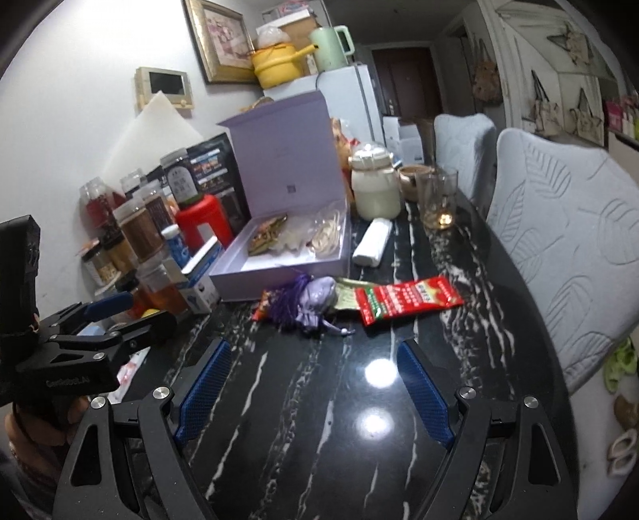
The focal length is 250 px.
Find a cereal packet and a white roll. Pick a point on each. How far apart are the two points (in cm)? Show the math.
Cereal packet: at (268, 236), depth ≈ 47.2 cm
White roll: at (372, 244), depth ≈ 40.3 cm
Difference in the image plane ≈ 18.8 cm
Depth difference = 47.2 - 40.3 = 6.9 cm
Straight-line distance = √(difference in the image plane² + depth difference²) = √(18.8² + 6.9²) = 20.0 cm
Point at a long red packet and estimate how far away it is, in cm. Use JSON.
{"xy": [407, 300], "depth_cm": 28.9}
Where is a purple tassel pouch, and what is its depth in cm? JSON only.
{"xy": [312, 300], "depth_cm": 30.1}
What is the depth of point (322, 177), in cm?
47.9
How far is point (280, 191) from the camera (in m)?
0.508
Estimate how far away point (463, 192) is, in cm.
58.0
